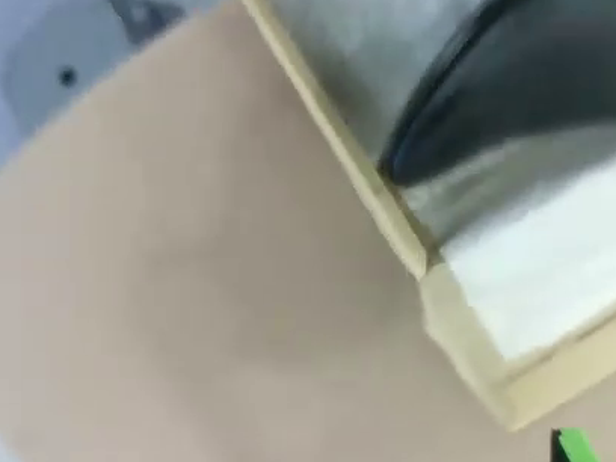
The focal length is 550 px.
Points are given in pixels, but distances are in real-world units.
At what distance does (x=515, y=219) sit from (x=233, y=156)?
0.739 ft

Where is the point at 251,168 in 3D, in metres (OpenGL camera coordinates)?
(-0.045, 0.050, -0.437)

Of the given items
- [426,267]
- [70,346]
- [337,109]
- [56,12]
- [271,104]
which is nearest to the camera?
[426,267]

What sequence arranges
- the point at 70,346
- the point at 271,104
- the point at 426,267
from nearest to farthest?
the point at 426,267
the point at 271,104
the point at 70,346

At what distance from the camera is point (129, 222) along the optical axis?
1.468 ft

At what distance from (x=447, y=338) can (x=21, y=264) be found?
374 millimetres

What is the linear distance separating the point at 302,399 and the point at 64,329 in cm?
23.1

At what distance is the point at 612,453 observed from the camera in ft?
1.616

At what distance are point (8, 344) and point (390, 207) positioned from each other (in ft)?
1.294

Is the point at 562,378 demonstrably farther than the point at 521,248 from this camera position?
Yes

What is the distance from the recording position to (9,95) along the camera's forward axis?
131.1 cm

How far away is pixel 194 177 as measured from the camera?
1.440 ft

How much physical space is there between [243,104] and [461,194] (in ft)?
0.597

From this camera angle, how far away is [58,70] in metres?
1.294

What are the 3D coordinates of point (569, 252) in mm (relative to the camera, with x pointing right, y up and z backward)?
(182, -12, -353)

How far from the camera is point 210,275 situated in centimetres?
45.6

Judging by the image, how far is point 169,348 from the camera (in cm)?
47.1

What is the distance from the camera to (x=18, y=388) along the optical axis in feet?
1.592

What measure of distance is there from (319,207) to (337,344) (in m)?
0.121

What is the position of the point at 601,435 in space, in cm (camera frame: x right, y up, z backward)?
(30.5, -21.0, -48.7)

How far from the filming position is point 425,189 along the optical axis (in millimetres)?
369

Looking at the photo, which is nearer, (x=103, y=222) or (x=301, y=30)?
(x=301, y=30)
